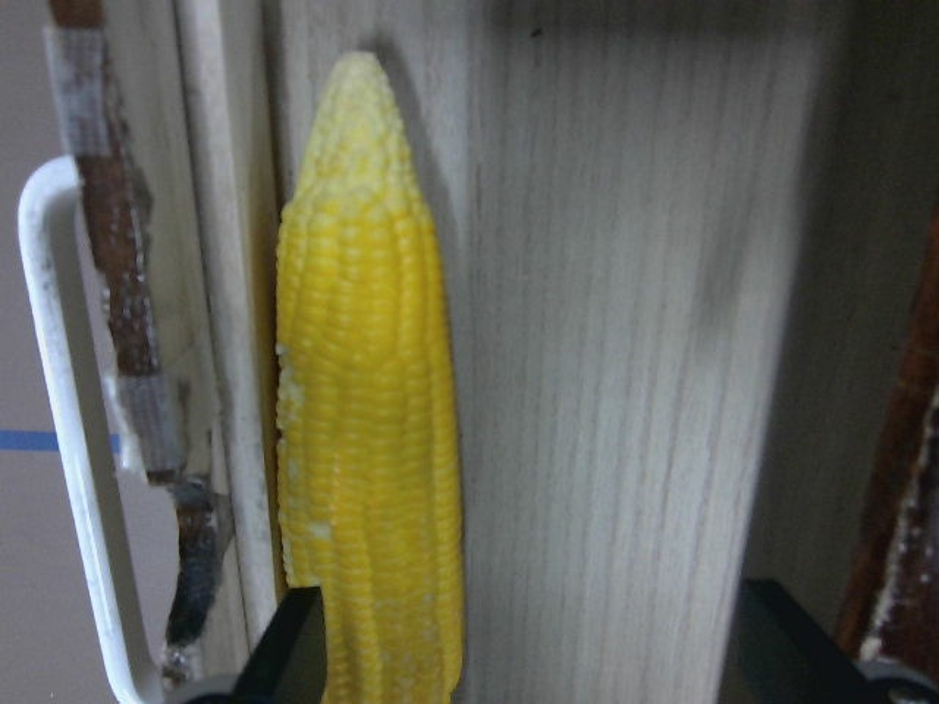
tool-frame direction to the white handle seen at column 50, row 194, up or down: up
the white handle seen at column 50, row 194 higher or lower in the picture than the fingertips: higher
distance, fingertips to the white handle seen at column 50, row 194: 14.5 cm
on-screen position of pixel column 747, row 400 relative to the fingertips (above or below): above
